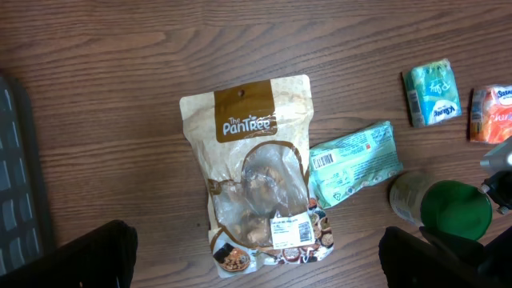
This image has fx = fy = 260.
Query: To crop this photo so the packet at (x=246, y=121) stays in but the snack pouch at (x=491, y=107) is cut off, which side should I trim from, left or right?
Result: right
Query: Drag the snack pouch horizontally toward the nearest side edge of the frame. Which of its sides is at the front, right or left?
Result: right
